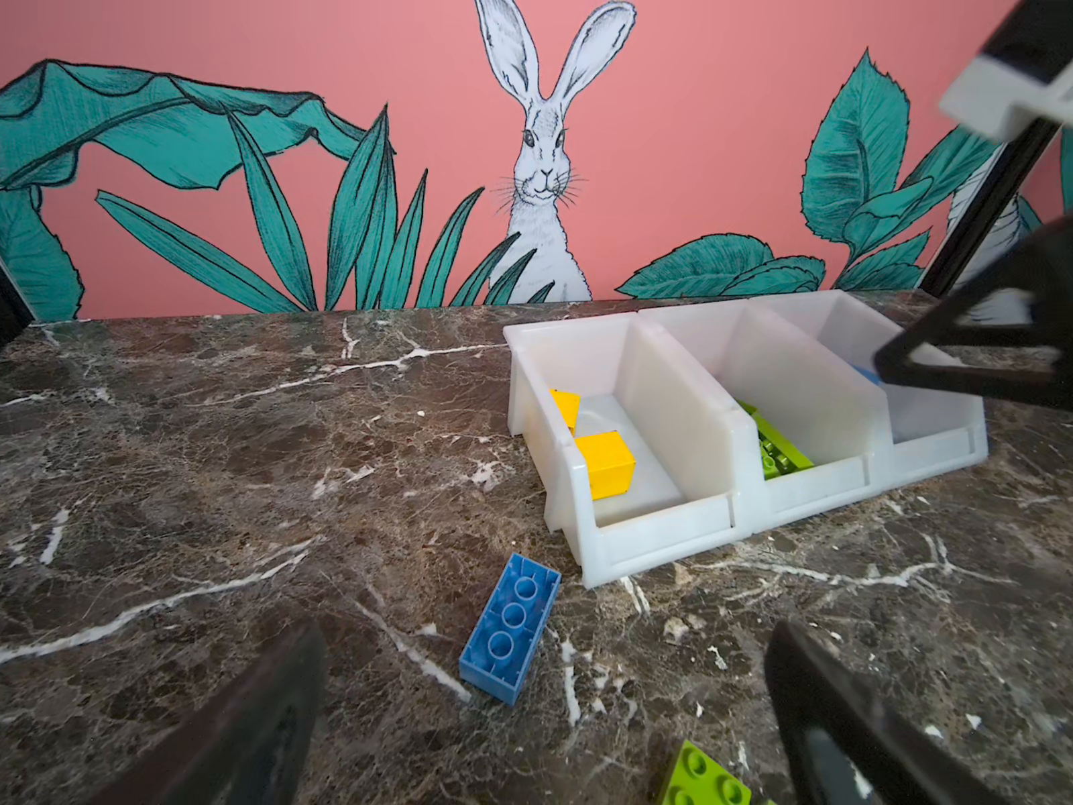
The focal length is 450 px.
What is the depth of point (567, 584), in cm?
28.5
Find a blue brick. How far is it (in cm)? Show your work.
Location: (501, 647)
Edge pixels: (482, 615), (538, 640)
Apparent size = sqrt((538 - 482)**2 + (640 - 615)**2) = 61 px
Actual size ~ 3.3 cm
Depth = focal length * actual size / apparent size = 450 * 3.3 / 61 = 24.3 cm
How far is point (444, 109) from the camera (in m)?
0.448
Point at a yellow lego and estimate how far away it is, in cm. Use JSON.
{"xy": [603, 448], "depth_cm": 32.8}
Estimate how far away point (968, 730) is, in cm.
24.4
